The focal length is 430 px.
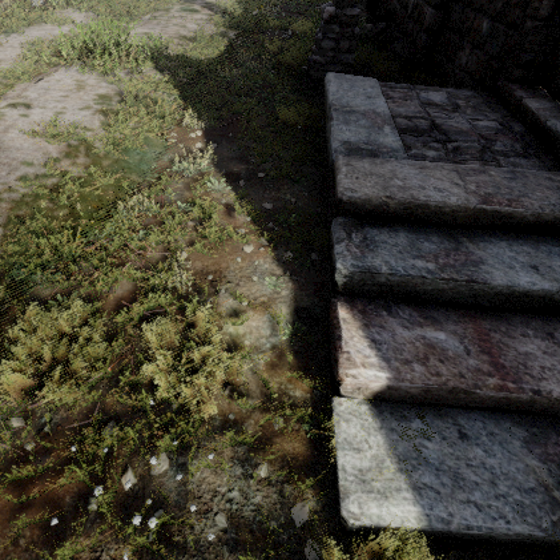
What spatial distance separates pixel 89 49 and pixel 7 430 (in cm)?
629

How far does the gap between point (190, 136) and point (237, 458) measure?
159 inches

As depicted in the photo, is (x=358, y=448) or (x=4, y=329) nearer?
(x=358, y=448)

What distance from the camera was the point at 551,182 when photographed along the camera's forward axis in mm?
4128

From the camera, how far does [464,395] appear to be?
9.90 feet

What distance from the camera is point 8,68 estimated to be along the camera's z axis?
19.6 feet

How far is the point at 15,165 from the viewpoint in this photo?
4.20m

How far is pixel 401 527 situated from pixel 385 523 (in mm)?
109

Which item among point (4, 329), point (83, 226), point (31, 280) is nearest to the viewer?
point (4, 329)

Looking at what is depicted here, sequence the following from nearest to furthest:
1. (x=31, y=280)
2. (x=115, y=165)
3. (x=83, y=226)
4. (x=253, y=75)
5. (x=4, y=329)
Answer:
(x=4, y=329) → (x=31, y=280) → (x=83, y=226) → (x=115, y=165) → (x=253, y=75)

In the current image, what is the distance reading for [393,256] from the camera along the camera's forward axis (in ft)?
11.2

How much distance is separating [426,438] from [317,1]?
12935mm

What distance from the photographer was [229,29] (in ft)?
28.5

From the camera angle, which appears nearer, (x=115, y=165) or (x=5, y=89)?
(x=115, y=165)

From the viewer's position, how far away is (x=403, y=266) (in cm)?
332

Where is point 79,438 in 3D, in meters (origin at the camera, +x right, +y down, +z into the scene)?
(-1.28, 0.98, 2.74)

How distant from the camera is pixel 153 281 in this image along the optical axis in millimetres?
3597

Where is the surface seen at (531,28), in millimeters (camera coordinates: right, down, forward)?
(3113, -3156, 5233)

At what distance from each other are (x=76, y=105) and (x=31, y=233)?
100 inches

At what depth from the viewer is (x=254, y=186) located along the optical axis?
4855mm

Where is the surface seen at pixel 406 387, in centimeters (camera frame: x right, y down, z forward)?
(80, 67, 294)

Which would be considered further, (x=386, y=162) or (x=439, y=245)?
(x=386, y=162)

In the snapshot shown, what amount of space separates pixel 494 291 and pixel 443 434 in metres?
1.15
